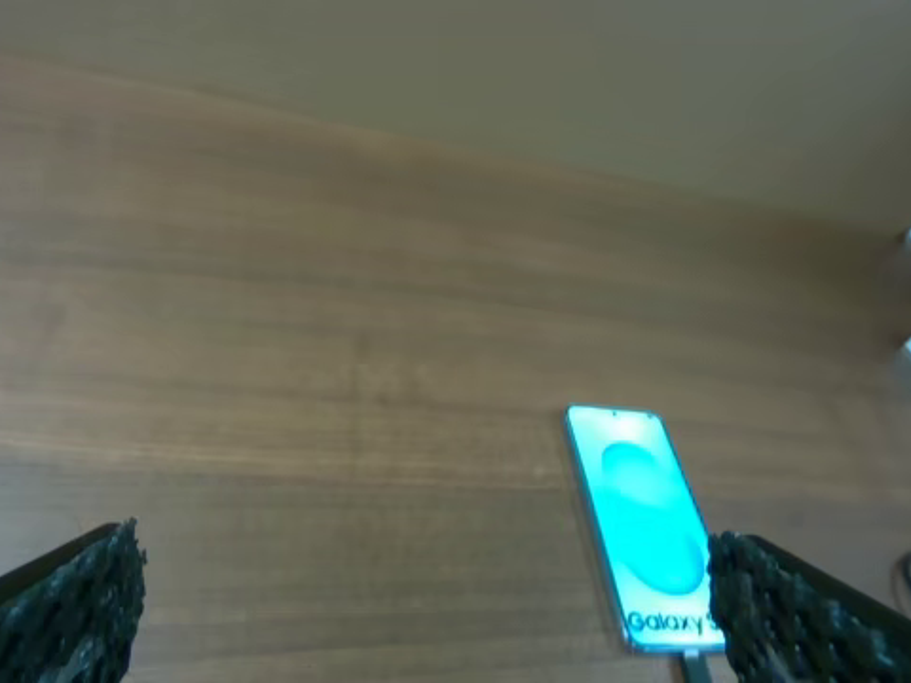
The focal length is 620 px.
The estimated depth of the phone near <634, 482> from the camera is 14.1 in.
